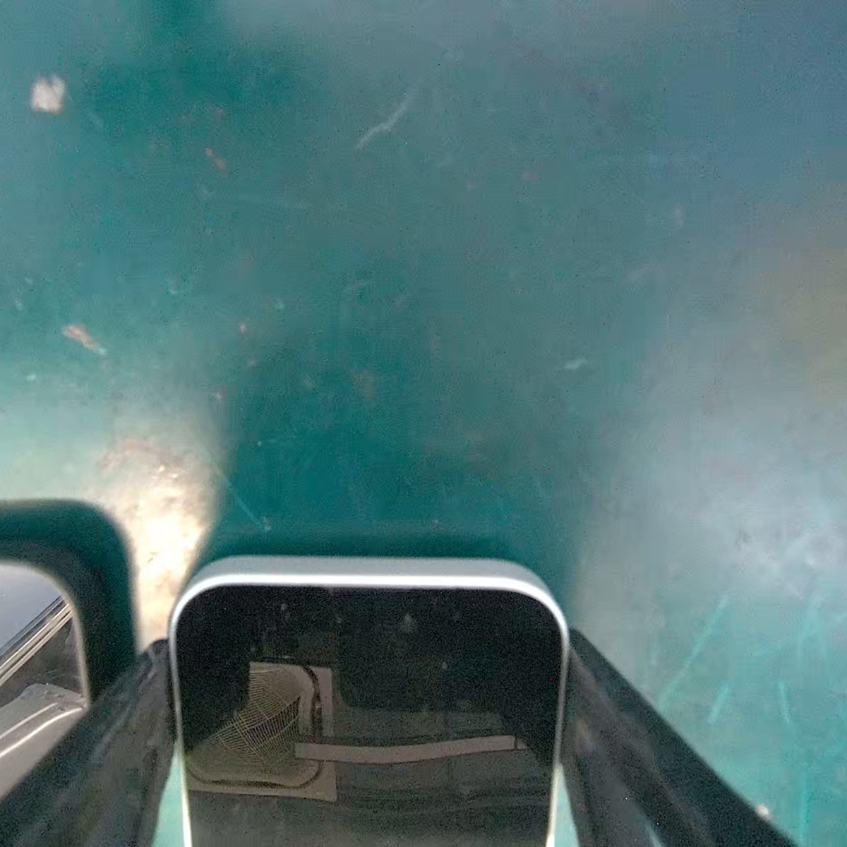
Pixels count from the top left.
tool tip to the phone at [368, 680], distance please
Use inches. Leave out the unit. 0.4
